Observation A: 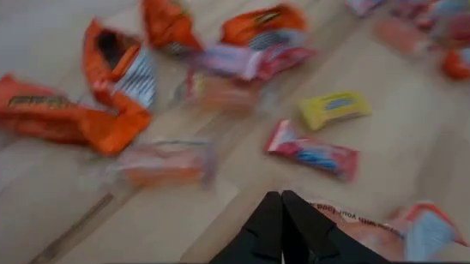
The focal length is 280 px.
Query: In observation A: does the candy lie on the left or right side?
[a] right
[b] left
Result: [a] right
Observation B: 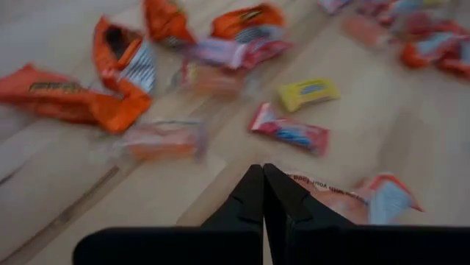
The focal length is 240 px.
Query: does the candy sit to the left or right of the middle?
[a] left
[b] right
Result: [b] right
